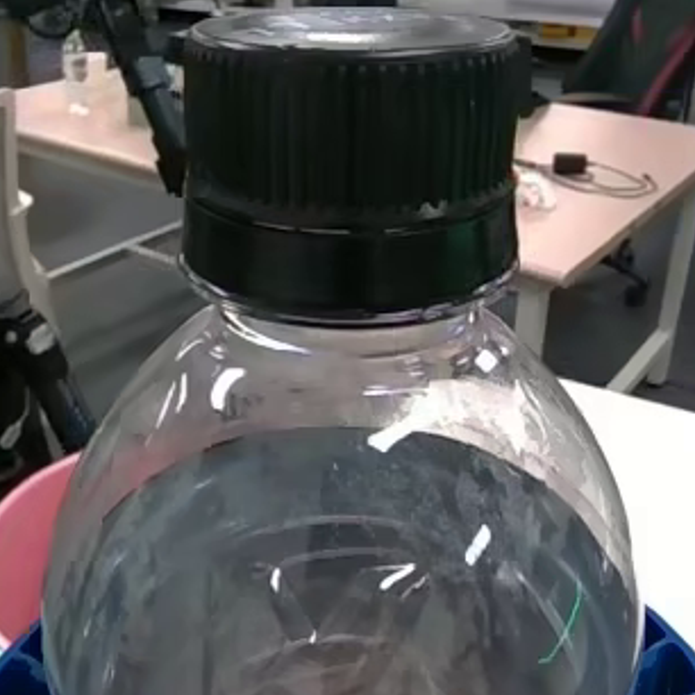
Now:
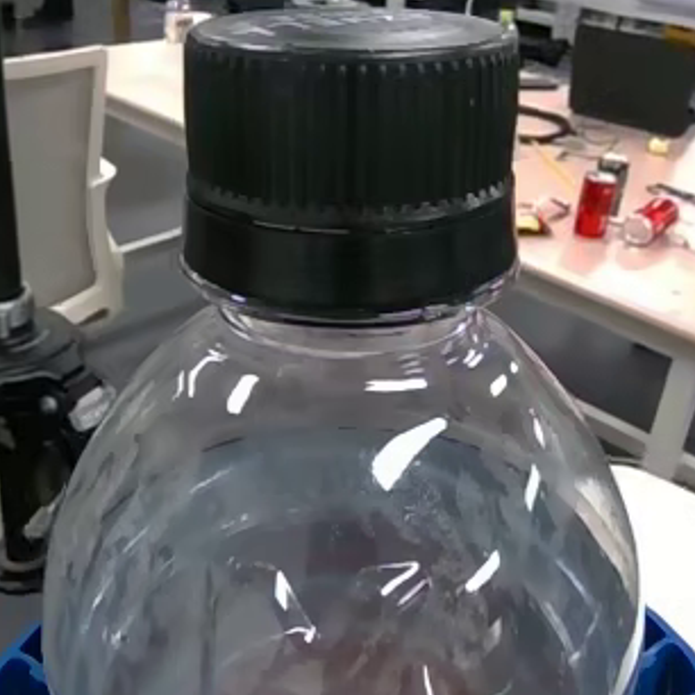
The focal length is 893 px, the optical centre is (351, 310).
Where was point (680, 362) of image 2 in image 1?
[524, 295]
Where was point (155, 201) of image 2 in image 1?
[72, 233]
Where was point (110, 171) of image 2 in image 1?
[27, 200]
